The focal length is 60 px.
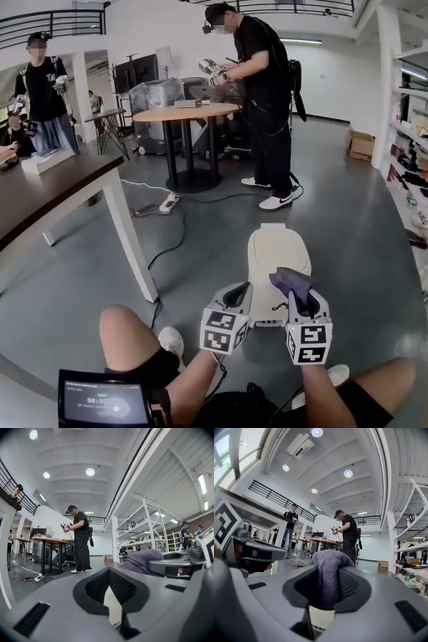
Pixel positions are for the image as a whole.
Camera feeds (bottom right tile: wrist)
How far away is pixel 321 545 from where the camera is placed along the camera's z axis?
2862 mm

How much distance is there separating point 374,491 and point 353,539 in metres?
5.647

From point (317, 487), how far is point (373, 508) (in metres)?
6.169

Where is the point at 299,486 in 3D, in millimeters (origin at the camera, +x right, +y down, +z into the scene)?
(-2106, -4576, 5107)

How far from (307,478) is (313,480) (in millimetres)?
599

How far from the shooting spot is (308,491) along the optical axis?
576.7 cm

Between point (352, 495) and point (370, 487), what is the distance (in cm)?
178.0

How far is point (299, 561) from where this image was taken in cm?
184.4

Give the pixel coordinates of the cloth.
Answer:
(328, 581)

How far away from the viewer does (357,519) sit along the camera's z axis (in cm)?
505.6

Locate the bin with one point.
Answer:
(320, 618)

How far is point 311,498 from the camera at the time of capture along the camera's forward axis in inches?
243.17

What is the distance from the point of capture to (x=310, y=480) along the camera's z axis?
4553 mm

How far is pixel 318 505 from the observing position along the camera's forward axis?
6934 millimetres

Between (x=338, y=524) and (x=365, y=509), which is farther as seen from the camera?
(x=365, y=509)

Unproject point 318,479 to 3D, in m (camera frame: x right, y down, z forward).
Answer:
(-0.307, -4.715, 4.397)

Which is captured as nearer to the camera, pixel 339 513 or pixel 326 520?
pixel 339 513

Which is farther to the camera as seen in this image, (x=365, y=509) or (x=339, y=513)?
(x=365, y=509)

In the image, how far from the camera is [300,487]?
5172mm
